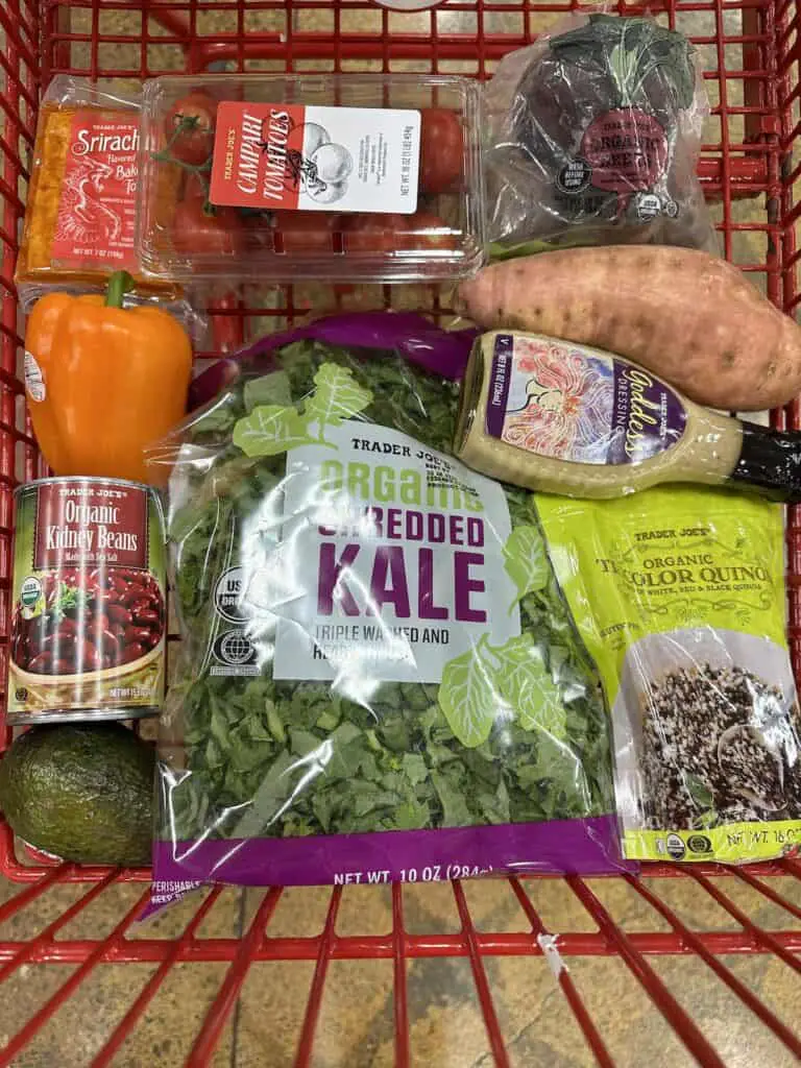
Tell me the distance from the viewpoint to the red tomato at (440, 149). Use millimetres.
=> The camera is 650 millimetres from the red tomato at (440, 149).
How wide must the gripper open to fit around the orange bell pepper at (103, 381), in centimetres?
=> I'd put it at 8.1 centimetres.
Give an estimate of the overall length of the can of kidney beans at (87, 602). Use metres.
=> 0.111 metres end to end.
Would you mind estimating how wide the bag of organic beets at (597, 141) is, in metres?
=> 0.118 metres wide.
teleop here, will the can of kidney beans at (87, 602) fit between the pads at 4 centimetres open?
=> no
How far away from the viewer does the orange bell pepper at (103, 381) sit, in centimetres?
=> It's about 63.5 centimetres away.
